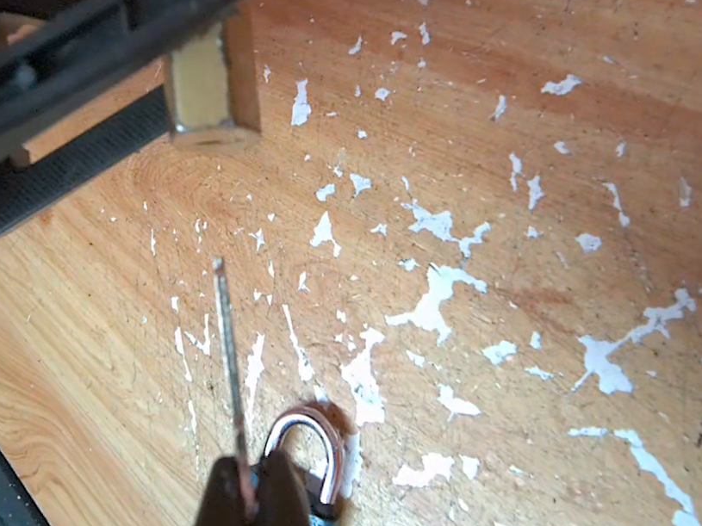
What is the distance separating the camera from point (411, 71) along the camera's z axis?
229 millimetres

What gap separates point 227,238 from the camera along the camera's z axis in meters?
0.261

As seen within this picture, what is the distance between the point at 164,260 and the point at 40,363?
100 mm

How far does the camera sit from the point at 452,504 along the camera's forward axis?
0.217 meters

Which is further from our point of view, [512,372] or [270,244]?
[270,244]

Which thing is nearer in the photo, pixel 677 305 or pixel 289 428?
pixel 677 305

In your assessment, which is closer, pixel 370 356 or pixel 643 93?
pixel 643 93

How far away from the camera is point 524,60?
0.696 feet

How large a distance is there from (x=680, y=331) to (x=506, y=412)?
0.183 ft

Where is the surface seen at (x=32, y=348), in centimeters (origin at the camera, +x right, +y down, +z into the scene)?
(-17.8, 4.5, 31.0)

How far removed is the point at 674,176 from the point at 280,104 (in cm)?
14.8

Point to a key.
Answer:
[228,359]

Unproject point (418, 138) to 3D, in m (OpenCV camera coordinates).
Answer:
(0.025, -0.046, 0.227)

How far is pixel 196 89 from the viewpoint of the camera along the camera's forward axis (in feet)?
0.252

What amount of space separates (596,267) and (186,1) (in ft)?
0.544

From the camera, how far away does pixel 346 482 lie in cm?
23.2

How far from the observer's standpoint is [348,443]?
0.233m

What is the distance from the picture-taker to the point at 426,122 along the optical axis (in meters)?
0.225
